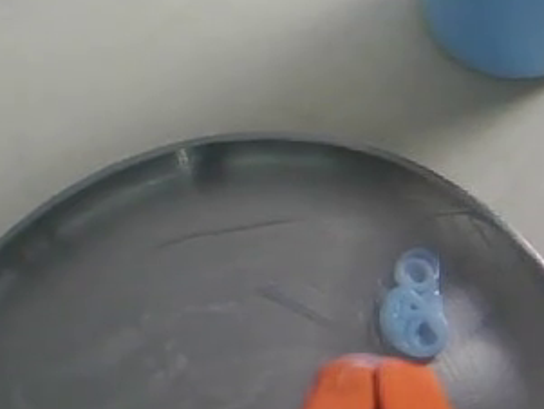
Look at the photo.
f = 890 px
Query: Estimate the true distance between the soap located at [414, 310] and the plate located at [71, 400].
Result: Straight line: 13.1cm.
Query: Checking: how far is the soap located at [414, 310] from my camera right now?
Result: Estimated at 34.0cm.
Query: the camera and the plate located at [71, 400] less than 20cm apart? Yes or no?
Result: no
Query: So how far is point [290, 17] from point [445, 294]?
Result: It's about 14.7cm.
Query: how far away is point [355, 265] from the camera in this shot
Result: Somewhere near 35.0cm.
